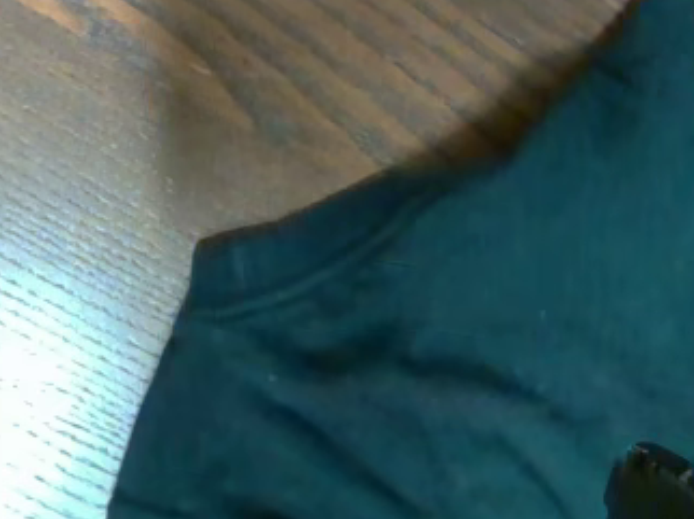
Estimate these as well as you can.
The sideways correction needed to align the end effector with the garment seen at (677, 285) is 14.5 centimetres to the right.
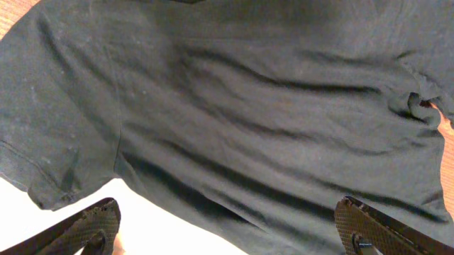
The sideways correction needed to align the end effector with the black cloth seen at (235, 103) is 0.7 centimetres to the right.
